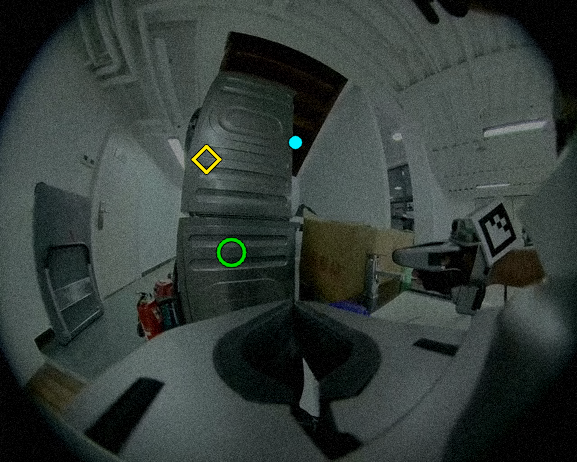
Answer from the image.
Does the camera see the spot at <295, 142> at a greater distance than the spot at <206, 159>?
yes
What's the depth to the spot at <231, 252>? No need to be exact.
52 cm
